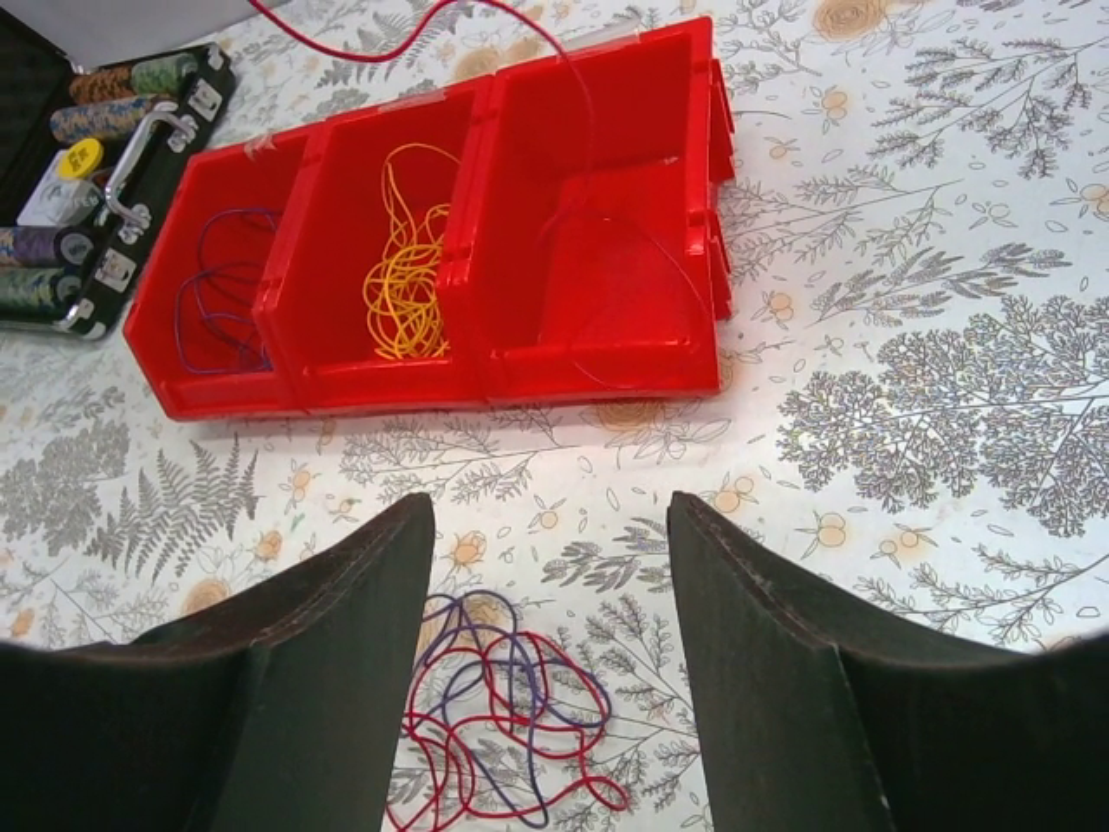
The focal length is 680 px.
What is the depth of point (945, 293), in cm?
31.2
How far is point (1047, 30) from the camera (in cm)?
34.2
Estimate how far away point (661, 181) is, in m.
0.40
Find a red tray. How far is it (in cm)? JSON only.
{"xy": [602, 302], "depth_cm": 38.1}
